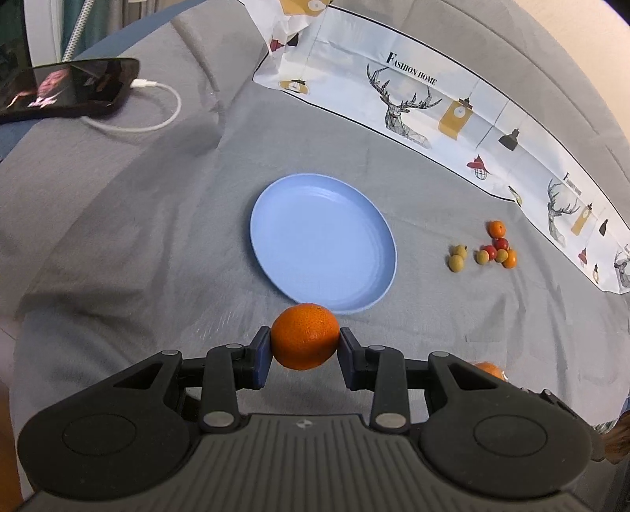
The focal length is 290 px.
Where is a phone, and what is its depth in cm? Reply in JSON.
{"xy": [95, 86], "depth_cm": 16.4}
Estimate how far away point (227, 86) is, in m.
0.315
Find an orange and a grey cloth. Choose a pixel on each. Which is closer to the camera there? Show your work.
Orange: pixel (305, 333), depth: about 12.9 cm
Grey cloth: pixel (132, 260), depth: about 22.2 cm
Depths: 12.9 < 22.2
Closer: orange
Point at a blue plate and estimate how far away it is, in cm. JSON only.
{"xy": [322, 242], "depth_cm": 37.3}
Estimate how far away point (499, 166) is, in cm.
63.6
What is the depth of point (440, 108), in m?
0.580
